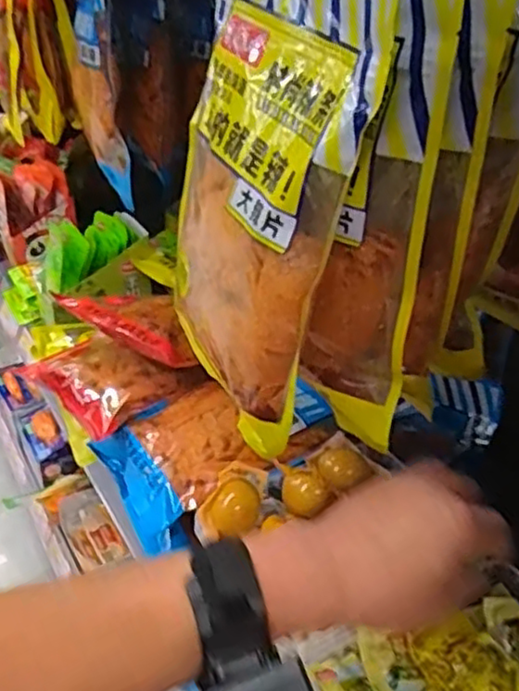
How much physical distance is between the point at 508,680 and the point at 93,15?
27.96 inches

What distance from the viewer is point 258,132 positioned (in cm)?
41.5

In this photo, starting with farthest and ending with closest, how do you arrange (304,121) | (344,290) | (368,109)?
(344,290)
(304,121)
(368,109)

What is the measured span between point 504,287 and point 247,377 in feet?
0.879

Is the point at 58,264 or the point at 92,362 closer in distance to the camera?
the point at 92,362

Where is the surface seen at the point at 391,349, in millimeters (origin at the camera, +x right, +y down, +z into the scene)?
(84, 3, 434)

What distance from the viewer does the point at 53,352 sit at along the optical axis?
2.745 feet

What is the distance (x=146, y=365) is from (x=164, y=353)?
7.7 centimetres

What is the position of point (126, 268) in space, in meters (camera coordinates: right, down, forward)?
(-0.173, -0.101, 0.879)

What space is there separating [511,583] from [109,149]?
1.942 ft

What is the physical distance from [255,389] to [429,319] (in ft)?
0.422

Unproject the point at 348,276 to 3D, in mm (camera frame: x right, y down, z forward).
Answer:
(55, -43, 421)

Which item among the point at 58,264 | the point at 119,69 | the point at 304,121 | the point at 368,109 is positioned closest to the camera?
the point at 368,109

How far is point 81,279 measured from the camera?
2.846 ft

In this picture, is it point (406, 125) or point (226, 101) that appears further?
point (226, 101)

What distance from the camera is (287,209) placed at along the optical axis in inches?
15.12

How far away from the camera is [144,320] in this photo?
720 mm

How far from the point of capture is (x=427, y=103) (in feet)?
1.131

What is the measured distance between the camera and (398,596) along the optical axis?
35.8 cm

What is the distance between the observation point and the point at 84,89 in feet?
2.677

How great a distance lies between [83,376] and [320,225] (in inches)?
16.72

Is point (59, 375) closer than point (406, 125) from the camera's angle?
No

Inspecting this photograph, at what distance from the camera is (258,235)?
40.7 centimetres
